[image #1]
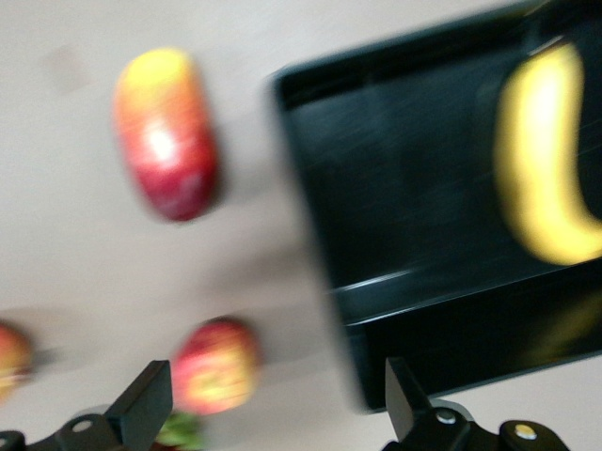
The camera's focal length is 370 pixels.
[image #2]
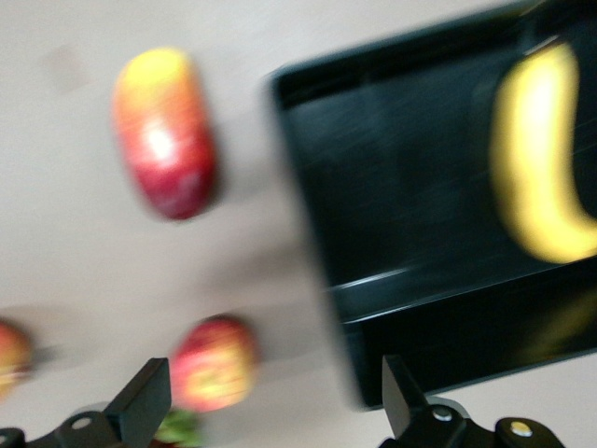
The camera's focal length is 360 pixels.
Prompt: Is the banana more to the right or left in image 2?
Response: Right

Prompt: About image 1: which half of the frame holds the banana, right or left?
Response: Right

